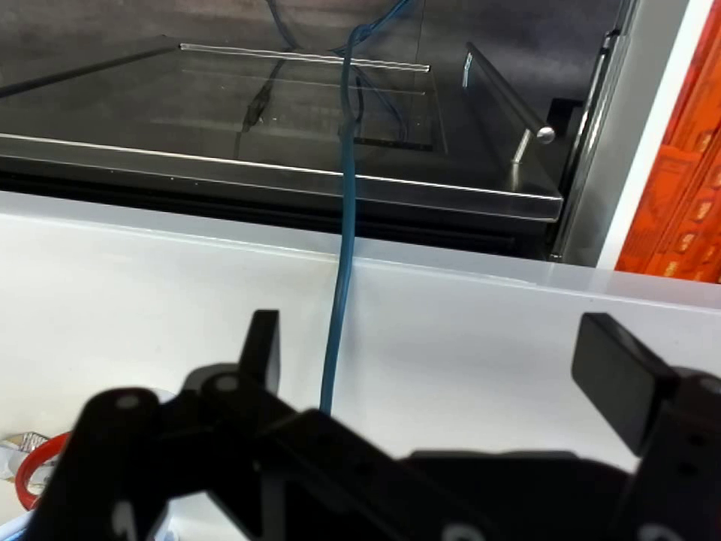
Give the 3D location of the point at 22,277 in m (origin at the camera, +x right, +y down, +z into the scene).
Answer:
(-0.258, 0.005, 0.403)

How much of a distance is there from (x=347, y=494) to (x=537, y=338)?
33.1 cm

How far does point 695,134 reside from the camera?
1.337ft

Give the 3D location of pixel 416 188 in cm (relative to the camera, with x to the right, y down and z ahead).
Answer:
(4.0, -5.9, 40.1)

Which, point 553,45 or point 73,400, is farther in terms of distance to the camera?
point 553,45

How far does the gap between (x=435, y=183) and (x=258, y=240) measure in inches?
5.26

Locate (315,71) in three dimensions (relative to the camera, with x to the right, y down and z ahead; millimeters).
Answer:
(-61, -268, 741)

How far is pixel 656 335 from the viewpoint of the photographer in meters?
0.38

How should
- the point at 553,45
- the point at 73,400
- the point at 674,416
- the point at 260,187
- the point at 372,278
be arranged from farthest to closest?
the point at 553,45, the point at 73,400, the point at 260,187, the point at 372,278, the point at 674,416

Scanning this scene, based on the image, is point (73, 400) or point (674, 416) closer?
point (674, 416)

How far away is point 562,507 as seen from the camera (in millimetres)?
86

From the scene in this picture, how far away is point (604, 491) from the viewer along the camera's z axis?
90 millimetres

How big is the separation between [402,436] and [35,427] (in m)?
0.33

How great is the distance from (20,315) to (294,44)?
50.0 cm

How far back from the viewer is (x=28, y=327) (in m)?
0.42

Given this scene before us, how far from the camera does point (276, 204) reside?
432 millimetres

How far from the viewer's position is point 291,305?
393mm

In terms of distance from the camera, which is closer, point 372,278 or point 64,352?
point 372,278

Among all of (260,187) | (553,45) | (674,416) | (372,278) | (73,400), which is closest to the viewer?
(674,416)

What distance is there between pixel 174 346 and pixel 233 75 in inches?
18.03

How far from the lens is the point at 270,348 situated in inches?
5.22

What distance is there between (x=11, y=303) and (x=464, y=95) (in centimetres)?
52.5

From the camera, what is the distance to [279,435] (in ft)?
0.30
